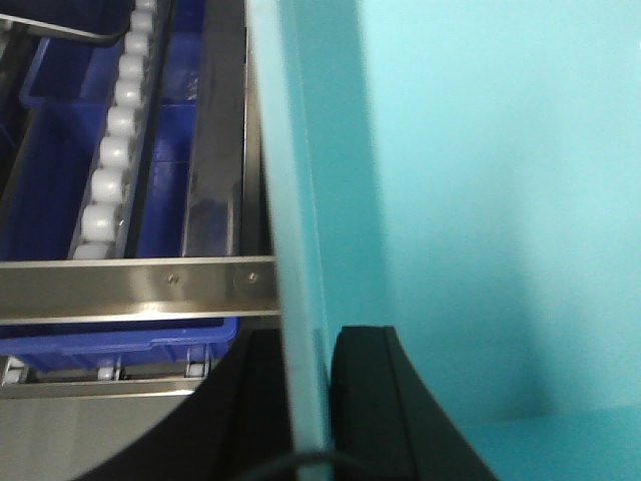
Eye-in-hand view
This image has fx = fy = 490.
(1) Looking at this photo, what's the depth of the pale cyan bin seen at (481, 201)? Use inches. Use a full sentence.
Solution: Seen from the camera, the pale cyan bin seen at (481, 201) lies at a depth of 8.2 in.
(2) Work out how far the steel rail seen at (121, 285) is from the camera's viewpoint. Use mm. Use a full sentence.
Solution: In this image, the depth of the steel rail seen at (121, 285) is roughly 349 mm.
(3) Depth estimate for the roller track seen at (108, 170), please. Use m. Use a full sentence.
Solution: The estimated depth of the roller track seen at (108, 170) from the camera is 0.408 m.
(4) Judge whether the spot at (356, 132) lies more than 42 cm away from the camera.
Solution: no
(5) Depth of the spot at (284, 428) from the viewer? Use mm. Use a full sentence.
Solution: From the lens, the spot at (284, 428) is about 79 mm away.
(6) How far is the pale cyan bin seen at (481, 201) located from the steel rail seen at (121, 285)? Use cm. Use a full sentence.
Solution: A string stretched from the pale cyan bin seen at (481, 201) to the steel rail seen at (121, 285) would measure 25.4 cm.
